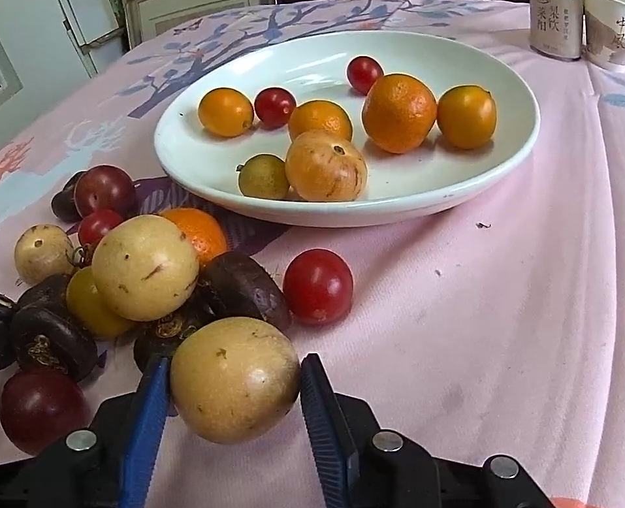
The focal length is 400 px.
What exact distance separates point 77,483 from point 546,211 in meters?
0.228

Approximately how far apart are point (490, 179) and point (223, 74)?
242mm

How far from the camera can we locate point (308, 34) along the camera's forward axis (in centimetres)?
46.7

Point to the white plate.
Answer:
(443,182)

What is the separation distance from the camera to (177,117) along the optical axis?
0.889 ft

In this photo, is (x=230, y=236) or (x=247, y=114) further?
(x=247, y=114)

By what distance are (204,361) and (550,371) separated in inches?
5.00

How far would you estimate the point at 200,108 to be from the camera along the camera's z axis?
0.869 ft

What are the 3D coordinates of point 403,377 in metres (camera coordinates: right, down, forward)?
(0.035, 0.045, 0.144)

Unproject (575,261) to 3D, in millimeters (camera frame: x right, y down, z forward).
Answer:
(129, 3, 165)

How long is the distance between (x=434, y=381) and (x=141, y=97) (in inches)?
16.52

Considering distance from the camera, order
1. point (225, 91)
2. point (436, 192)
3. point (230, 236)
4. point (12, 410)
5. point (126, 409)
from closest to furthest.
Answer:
1. point (126, 409)
2. point (12, 410)
3. point (436, 192)
4. point (230, 236)
5. point (225, 91)

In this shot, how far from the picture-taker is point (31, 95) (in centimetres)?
107.0

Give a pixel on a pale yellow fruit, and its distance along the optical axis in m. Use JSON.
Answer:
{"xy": [234, 379], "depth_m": 0.104}

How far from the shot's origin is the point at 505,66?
247 mm

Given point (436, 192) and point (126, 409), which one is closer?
point (126, 409)

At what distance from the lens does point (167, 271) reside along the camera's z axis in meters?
0.138

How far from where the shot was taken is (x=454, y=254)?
0.181 metres

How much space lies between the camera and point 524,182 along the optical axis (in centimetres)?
21.0
